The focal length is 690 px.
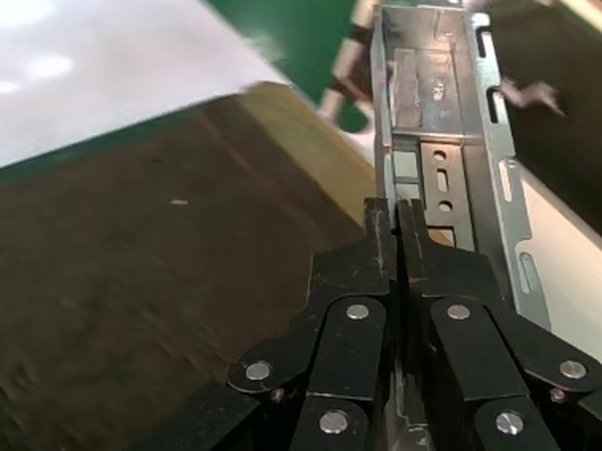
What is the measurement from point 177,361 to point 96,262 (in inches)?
2.51

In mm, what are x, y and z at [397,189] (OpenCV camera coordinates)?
(25, -9, 175)

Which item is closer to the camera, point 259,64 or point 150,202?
point 150,202

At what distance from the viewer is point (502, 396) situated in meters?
0.096

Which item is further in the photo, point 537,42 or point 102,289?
point 537,42

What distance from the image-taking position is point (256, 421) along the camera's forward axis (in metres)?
0.100

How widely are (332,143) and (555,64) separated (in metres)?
1.129

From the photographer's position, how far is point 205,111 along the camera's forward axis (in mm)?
413

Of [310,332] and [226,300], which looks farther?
[226,300]

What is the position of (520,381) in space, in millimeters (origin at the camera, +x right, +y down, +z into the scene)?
(32, 23, 99)

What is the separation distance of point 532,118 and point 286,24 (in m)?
0.613

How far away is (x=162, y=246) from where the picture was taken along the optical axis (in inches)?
13.68

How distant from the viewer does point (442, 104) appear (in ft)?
0.645

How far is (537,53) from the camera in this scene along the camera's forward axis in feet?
4.531

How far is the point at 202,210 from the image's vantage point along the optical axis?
0.367 meters

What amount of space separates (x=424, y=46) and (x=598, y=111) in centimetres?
126.4

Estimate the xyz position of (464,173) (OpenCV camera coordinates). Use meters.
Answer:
(0.044, -0.014, 0.183)

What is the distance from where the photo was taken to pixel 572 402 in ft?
0.326

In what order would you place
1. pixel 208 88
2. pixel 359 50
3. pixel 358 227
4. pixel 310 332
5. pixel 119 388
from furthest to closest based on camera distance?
pixel 359 50 → pixel 208 88 → pixel 358 227 → pixel 119 388 → pixel 310 332

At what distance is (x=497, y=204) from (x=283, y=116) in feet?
0.861

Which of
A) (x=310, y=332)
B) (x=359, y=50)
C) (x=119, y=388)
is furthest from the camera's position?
(x=359, y=50)

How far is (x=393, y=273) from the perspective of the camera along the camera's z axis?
0.136 metres

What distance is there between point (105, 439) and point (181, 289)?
0.078 meters
